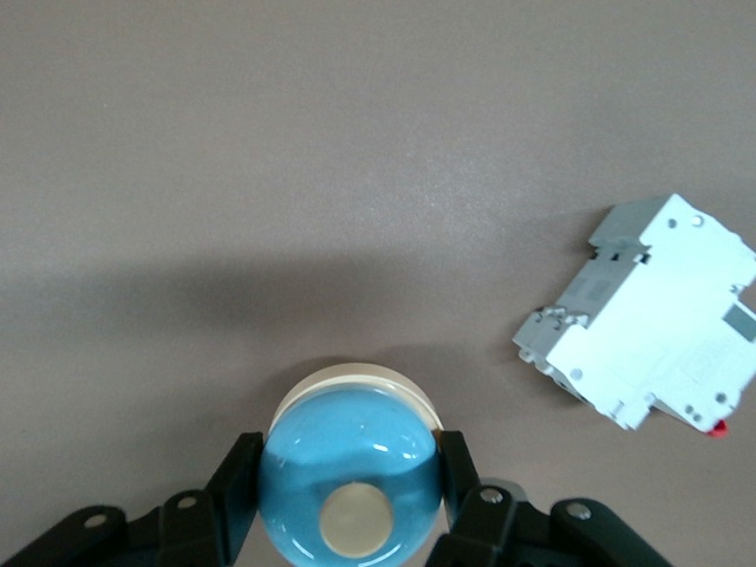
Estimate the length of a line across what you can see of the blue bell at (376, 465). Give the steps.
Real span ≈ 5.4 cm
Edge pixels: (260, 465), (440, 465)
Span in pixels = 440 - 260 = 180 px
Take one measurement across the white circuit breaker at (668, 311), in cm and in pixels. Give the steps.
Real span ≈ 7.6 cm
Edge pixels: (598, 410), (727, 229)
Span in pixels = √((727 - 598)² + (410 - 229)²) = 222 px
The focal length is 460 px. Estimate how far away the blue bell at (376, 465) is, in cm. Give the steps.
Depth = focal length × real span / span in pixels = 460 × 5.4 / 180 = 13.8 cm
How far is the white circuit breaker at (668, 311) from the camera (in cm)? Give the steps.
Depth = focal length × real span / span in pixels = 460 × 7.6 / 222 = 15.7 cm
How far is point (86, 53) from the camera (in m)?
0.17
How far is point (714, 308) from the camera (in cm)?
15.8
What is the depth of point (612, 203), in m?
0.19
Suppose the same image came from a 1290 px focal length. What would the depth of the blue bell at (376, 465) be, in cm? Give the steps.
Depth = focal length × real span / span in pixels = 1290 × 5.4 / 180 = 38.7 cm
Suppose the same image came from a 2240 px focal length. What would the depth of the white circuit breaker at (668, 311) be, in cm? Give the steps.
Depth = focal length × real span / span in pixels = 2240 × 7.6 / 222 = 76.7 cm
